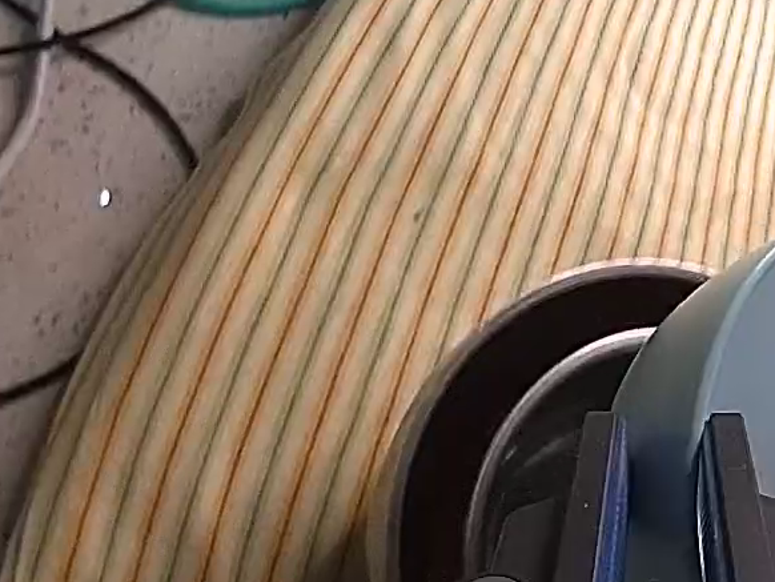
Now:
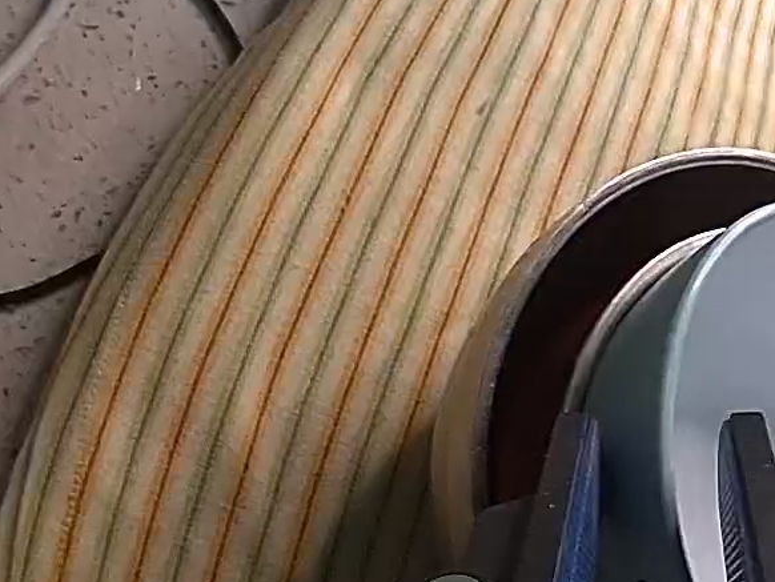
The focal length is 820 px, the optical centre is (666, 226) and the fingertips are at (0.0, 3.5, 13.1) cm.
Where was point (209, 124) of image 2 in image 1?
[170, 235]
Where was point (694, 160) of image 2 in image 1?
[605, 270]
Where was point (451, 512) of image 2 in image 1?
out of view
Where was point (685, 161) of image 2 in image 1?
[597, 271]
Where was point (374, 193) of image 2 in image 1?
[319, 299]
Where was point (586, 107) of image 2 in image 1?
[517, 207]
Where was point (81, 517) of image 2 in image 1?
out of view
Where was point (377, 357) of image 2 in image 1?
[325, 451]
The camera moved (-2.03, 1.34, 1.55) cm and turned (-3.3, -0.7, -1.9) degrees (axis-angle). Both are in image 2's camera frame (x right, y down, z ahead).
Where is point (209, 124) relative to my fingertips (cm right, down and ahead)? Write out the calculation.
Same point in image 1: (170, 235)
Lens distortion: too large to triangulate
Depth by eye: about 18.5 cm
Right of the camera: about -11.7 cm
Down from the camera: about -2.6 cm
Offset = (right, down, depth) - fingertips = (-11.7, -2.6, 18.5) - (0.0, 3.5, 13.1) = (-11.7, -6.1, 5.4) cm
Would the fingertips close on that exact spot? no
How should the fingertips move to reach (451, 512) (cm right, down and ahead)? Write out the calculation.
Same point in image 1: out of view, so can't triangulate
Depth by eye: about 13.2 cm
Right of the camera: about -3.7 cm
Down from the camera: about 4.9 cm
Offset = (right, down, depth) - fingertips = (-3.7, 4.9, 13.2) - (0.0, 3.5, 13.1) = (-3.7, 1.4, 0.1) cm
Would the fingertips close on that exact spot? maybe
